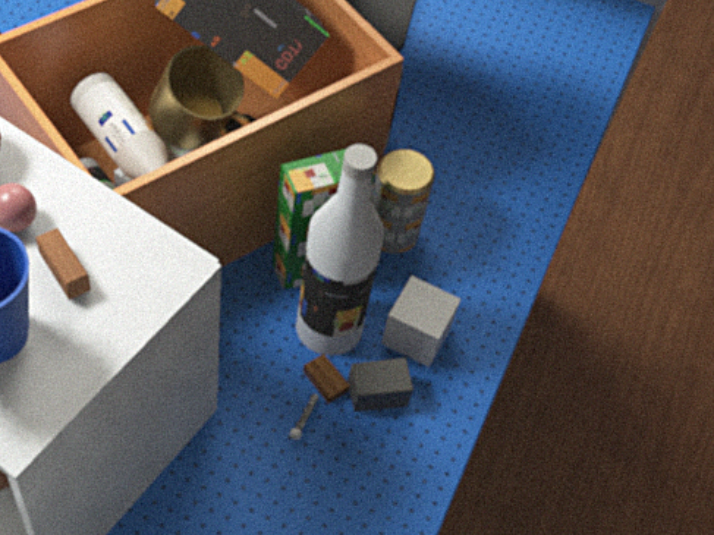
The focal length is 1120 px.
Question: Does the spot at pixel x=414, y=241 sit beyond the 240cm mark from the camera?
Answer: nope

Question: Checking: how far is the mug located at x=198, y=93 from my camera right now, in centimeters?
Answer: 133.2cm

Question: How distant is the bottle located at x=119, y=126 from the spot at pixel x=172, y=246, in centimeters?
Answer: 30.9cm

